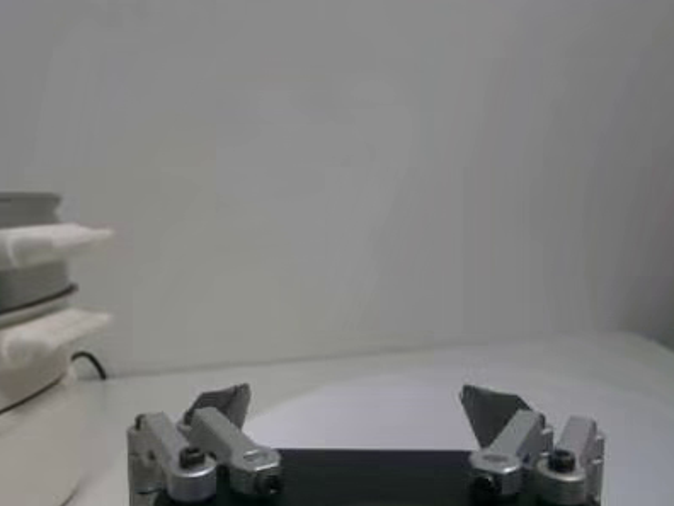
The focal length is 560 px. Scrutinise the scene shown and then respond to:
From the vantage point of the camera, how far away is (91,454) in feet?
1.56

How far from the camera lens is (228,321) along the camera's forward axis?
0.69m

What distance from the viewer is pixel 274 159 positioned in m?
0.67

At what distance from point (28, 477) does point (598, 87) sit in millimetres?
677

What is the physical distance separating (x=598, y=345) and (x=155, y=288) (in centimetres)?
53.0

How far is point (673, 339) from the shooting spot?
695mm

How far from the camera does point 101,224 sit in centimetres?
68.4

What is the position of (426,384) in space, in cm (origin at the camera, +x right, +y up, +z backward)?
(8.0, -11.7, -49.7)

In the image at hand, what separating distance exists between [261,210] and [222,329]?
157 mm

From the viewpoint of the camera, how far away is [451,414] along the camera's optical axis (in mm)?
461

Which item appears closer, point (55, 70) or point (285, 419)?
point (285, 419)

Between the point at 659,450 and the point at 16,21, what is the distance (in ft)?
2.55

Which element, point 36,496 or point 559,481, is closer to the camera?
point 559,481

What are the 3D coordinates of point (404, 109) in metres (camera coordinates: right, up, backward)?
(0.079, 0.168, -0.660)

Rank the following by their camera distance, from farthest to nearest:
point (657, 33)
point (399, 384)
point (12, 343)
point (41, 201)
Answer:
point (657, 33), point (399, 384), point (41, 201), point (12, 343)

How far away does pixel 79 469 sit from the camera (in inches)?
15.56

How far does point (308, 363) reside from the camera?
0.68 m
